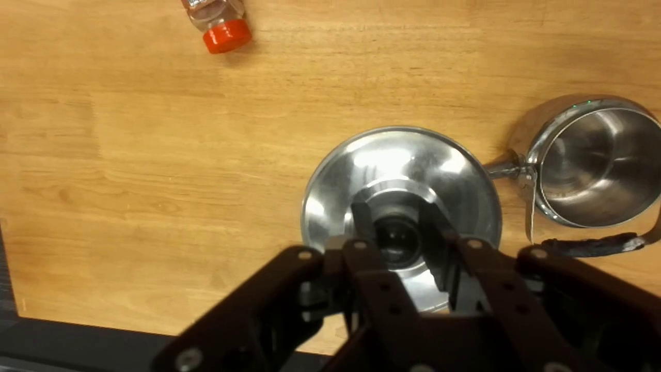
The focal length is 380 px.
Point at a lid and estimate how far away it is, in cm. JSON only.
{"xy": [398, 166], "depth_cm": 17.4}
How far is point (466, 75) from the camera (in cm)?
36.3
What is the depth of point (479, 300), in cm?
10.2
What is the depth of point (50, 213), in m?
0.466
